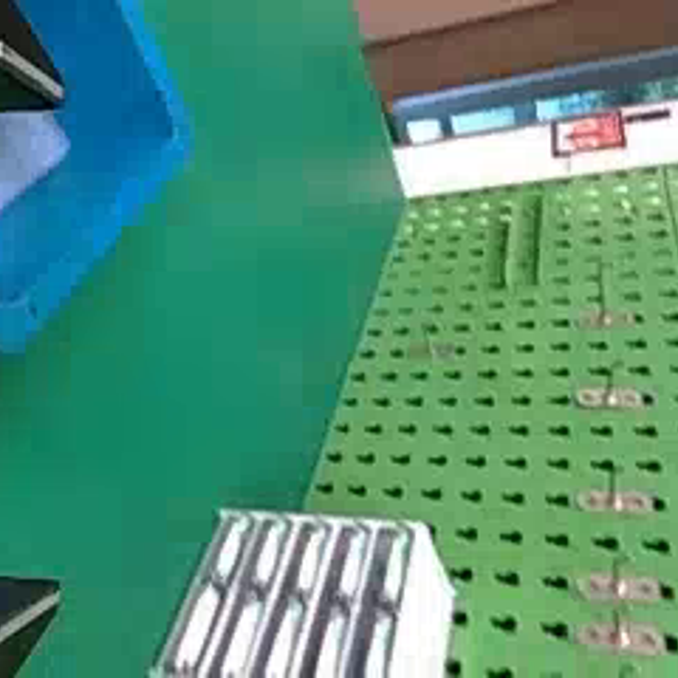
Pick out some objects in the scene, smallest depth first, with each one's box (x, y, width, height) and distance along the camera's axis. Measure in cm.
1. metal pegboard hook: [576, 605, 91, 50]; 57.9 cm
2. metal pegboard hook: [579, 460, 76, 54]; 68.5 cm
3. metal pegboard hook: [582, 257, 54, 71]; 88.6 cm
4. metal pegboard hook: [410, 322, 48, 40]; 94.6 cm

